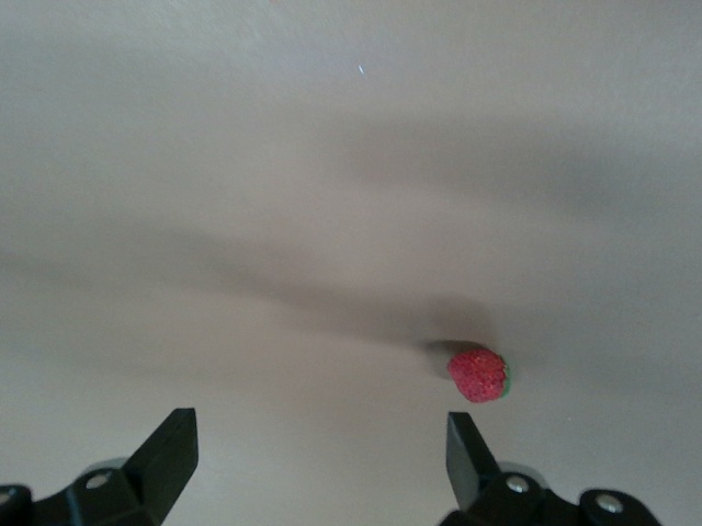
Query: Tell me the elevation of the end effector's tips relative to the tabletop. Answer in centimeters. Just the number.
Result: 10.4
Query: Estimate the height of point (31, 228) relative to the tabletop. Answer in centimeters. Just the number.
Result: 0.0
